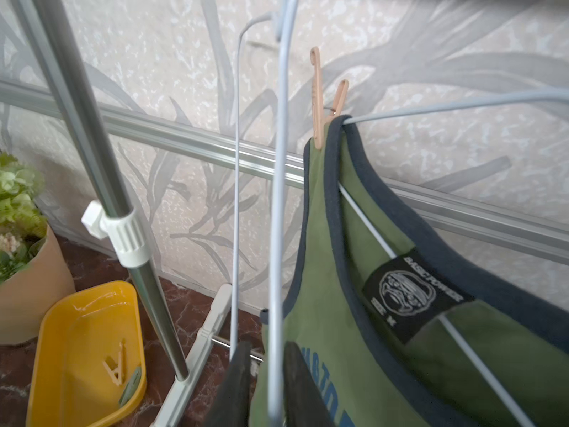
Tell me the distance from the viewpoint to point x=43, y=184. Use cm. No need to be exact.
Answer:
about 42 cm
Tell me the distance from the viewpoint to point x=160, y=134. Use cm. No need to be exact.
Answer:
about 33 cm
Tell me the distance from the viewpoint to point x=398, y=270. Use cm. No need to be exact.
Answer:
about 14 cm
